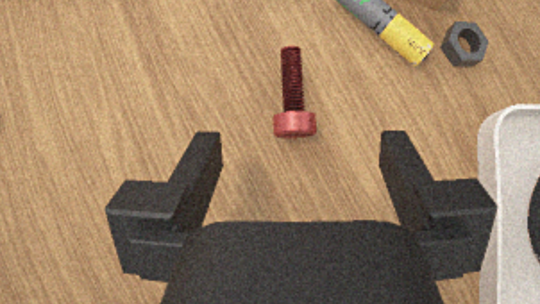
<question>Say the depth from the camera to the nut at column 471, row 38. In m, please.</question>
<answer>0.232 m</answer>
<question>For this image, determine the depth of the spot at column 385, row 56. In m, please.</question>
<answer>0.234 m</answer>
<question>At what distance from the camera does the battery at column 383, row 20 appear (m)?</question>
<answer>0.219 m</answer>
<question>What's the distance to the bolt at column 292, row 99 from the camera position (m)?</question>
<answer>0.213 m</answer>
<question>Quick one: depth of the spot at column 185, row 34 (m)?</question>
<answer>0.231 m</answer>
